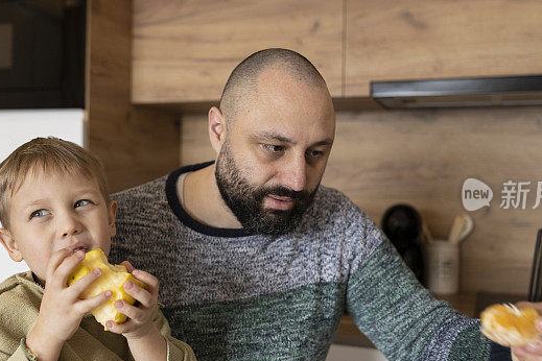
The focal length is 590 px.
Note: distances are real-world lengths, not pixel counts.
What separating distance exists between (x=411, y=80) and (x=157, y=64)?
2.93 ft

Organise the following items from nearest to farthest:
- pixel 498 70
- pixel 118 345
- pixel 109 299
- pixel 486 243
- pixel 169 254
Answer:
pixel 109 299, pixel 118 345, pixel 169 254, pixel 498 70, pixel 486 243

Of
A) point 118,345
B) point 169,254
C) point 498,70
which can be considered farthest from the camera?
point 498,70

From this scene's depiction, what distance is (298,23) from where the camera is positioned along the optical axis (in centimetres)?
194

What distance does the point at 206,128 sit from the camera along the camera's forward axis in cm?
240

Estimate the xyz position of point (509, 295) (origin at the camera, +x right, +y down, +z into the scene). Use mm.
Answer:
(814, 395, 2004)

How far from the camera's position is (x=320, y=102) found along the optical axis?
3.59 feet

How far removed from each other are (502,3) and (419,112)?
1.63ft

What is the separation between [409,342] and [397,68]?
3.24 ft

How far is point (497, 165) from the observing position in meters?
2.06

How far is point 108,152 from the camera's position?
1989 mm

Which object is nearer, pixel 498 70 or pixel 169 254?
pixel 169 254

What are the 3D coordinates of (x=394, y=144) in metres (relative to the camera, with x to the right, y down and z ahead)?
(0.45, -0.13, 2.17)

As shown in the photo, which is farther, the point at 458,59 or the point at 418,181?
the point at 418,181

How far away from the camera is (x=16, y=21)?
197 cm

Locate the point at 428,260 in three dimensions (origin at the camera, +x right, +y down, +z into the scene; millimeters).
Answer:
(538, 273, 2005)

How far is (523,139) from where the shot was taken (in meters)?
2.03

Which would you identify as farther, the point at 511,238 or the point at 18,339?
the point at 511,238

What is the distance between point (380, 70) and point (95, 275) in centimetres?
133

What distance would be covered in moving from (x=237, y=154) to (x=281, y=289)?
0.94ft

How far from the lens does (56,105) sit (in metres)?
1.93

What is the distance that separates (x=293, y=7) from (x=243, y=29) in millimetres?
184

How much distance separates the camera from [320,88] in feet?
3.63
